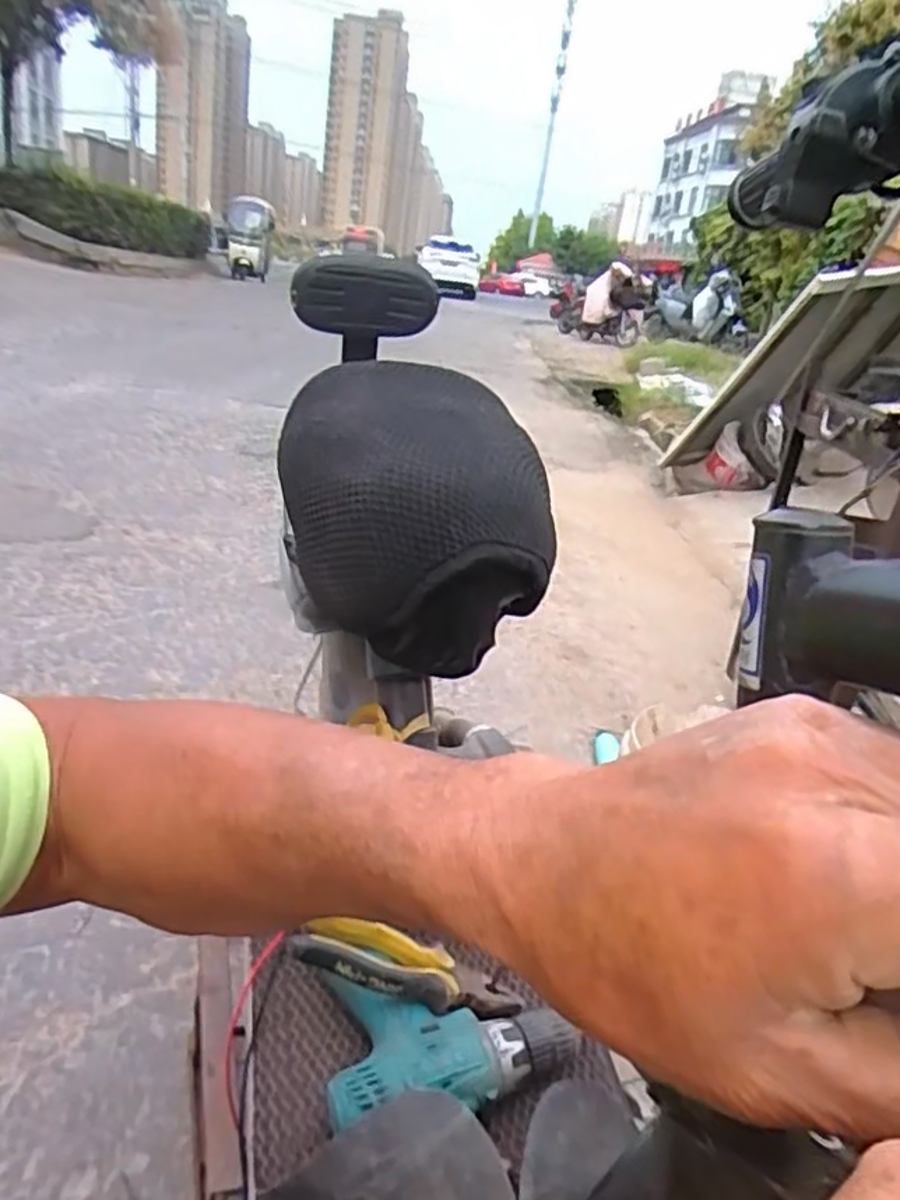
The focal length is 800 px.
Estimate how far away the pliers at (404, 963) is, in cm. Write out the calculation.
Edge pixels: (302, 927), (521, 1010)
True size across the view ≈ 17.4 cm
Apparent size = √((521 − 302)² + (1010 − 927)²) = 234 px
Depth = focal length × true size ÷ apparent size = 800 × 17.4 ÷ 234 = 59.5 cm
